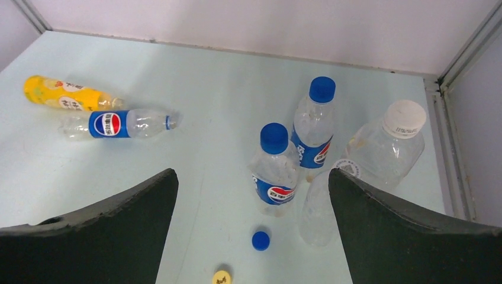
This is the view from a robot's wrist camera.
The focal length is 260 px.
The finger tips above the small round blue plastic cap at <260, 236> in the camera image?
Yes.

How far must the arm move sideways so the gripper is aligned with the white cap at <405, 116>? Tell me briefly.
From here, 16.4 centimetres to the right.

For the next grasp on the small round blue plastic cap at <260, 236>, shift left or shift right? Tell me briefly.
Hmm, right.

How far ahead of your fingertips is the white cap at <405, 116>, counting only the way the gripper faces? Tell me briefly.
About 11.3 centimetres.

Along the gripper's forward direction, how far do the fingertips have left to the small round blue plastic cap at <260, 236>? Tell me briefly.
Around 6.7 centimetres forward.

